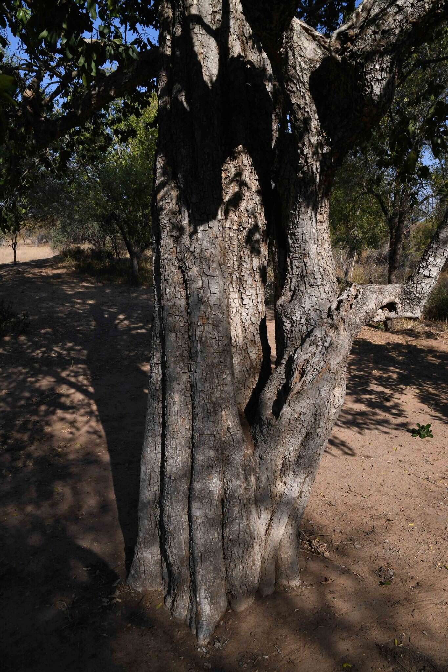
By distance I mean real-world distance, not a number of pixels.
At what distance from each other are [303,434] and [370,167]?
784 centimetres

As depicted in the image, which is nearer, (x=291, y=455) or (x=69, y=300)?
(x=291, y=455)

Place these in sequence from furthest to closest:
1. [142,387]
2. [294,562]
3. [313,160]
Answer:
[142,387]
[294,562]
[313,160]

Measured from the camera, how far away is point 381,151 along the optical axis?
4270mm

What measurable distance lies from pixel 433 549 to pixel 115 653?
2394 mm

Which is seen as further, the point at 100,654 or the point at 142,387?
the point at 142,387

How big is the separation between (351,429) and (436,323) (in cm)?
696

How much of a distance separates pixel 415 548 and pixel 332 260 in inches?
91.5

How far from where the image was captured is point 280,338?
2.93m

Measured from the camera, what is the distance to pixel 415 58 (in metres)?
8.40

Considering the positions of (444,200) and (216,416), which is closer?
(216,416)

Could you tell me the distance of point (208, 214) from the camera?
258cm

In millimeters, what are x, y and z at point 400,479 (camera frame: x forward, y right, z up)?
(4434, 1778, -1440)

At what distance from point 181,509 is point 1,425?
4.13 metres

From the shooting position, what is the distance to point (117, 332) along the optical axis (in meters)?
10.2

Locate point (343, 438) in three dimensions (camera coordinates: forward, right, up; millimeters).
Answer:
(5430, 1467, -1259)

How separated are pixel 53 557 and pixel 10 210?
384 cm

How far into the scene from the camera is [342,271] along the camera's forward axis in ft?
50.7

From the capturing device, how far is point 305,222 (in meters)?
2.73

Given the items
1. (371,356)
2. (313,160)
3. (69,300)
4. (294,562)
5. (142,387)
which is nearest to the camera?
(313,160)

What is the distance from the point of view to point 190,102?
2.56 m

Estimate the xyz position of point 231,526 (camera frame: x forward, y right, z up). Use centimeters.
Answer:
(276, 5, -119)

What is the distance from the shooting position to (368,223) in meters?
12.5
